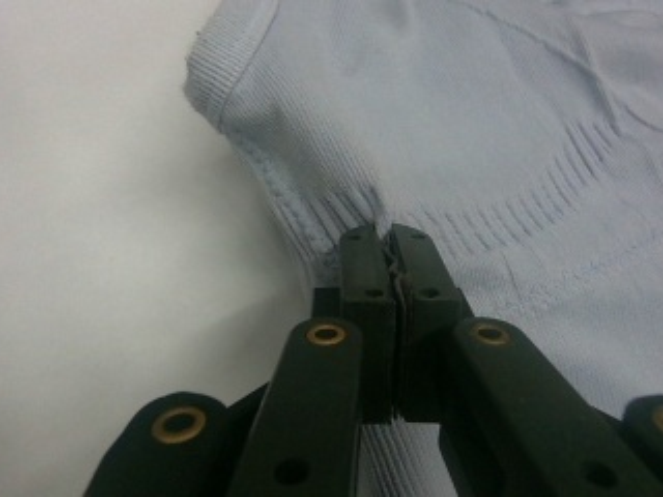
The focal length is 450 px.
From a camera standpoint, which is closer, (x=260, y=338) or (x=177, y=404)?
(x=177, y=404)

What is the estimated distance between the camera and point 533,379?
2.52 inches

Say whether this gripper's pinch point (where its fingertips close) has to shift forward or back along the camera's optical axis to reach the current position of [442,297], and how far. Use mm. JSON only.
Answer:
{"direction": "back", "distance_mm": 32}

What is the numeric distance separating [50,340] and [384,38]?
16.8 centimetres

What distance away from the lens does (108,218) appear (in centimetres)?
15.4

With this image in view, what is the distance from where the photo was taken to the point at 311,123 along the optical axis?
5.23 inches

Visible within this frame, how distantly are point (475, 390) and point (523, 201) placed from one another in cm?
13.1

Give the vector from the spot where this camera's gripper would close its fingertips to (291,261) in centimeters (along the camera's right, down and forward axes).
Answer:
(-2.5, -0.3, 3.5)

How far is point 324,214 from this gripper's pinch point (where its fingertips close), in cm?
3.0

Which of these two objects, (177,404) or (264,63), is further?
(264,63)

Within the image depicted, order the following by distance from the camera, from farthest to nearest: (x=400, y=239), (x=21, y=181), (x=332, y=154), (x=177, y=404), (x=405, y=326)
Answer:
1. (x=21, y=181)
2. (x=332, y=154)
3. (x=400, y=239)
4. (x=405, y=326)
5. (x=177, y=404)

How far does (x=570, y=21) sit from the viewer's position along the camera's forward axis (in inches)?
8.61

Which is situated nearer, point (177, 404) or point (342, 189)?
point (177, 404)

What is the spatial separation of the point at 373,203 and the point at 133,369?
0.083m

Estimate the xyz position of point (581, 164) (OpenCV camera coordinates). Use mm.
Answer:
(108, -36, 192)

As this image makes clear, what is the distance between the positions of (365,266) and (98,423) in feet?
0.275

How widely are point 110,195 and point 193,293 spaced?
0.050 metres

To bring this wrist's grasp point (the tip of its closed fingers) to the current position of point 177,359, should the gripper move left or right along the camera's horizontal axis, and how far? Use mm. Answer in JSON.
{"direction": "left", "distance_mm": 56}

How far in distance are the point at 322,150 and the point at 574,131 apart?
13.3cm

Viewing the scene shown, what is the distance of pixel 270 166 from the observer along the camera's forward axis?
137mm

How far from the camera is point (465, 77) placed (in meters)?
0.198

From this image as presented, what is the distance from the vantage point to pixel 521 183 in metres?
0.181

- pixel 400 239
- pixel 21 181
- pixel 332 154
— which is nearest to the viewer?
pixel 400 239

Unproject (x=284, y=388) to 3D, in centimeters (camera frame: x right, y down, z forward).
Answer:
(-0.6, 1.9, 6.2)

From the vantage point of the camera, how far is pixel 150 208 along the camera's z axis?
15.8cm

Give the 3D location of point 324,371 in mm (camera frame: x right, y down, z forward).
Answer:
(-1, 18, 66)

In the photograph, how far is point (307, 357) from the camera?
69 millimetres
